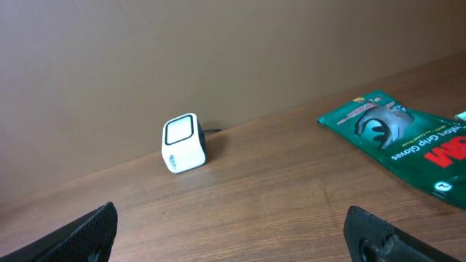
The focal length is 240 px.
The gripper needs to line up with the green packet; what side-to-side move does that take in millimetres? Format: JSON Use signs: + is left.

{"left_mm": -258}

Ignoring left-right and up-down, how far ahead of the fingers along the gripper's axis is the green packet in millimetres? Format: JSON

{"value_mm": 226}

